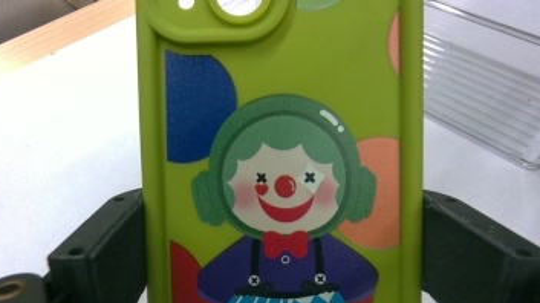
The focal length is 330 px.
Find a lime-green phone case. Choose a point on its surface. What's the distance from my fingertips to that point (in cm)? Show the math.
Where the fingertips would meet: at (280, 205), depth ≈ 11.4 cm
Lime-green phone case: at (280, 80), depth ≈ 7.9 cm
Ahead = object depth − fingertip depth = 7.9 − 11.4 = -3.5 cm
Right of the fingertips ≈ -0.3 cm
Down from the fingertips ≈ -3.2 cm
Total distance = √(ahead² + right² + down²) = √((-3.5)² + (-0.3)² + (-3.2)²) = 4.8 cm
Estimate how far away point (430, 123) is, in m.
0.242
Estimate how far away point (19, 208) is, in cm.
21.2
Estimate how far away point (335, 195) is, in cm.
8.1
